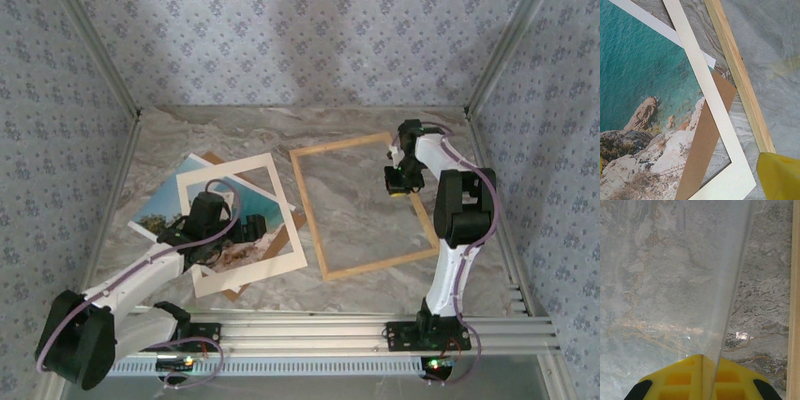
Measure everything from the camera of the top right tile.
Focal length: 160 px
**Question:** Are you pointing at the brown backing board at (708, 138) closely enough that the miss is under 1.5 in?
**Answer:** No

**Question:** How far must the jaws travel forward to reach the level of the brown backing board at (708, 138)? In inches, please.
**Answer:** 3.7 in along the approach axis.

